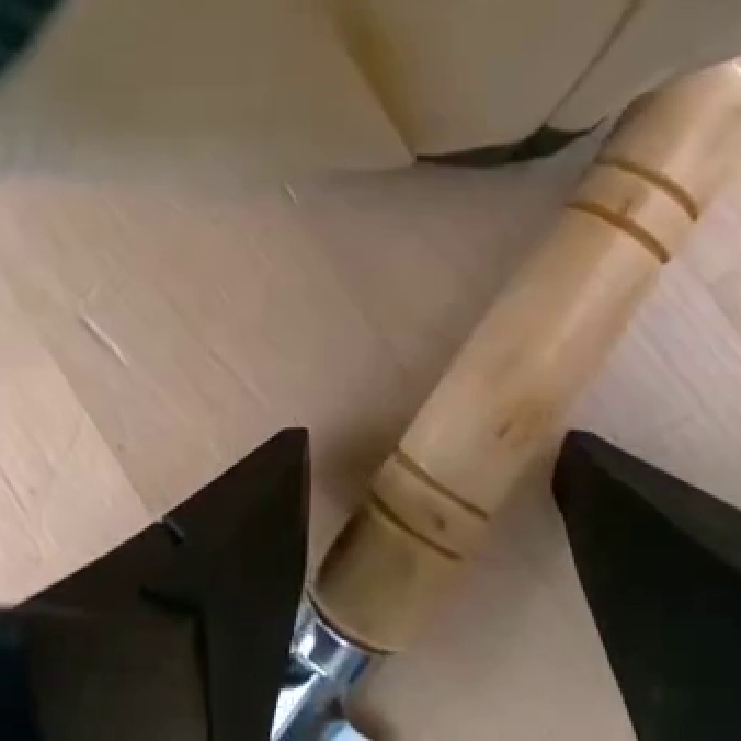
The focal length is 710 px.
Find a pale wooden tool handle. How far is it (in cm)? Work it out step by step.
Position in the image: (485, 426)
Opposite edges: (488, 315), (587, 383)
Apparent span = √((587 - 488)² + (383 - 315)²) = 120 px
Actual span ≈ 1.7 cm
Depth = focal length × actual span / apparent span = 710 × 1.7 / 120 = 10.1 cm
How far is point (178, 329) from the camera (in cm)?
11.2
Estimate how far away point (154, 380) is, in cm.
11.2
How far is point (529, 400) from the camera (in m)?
0.097
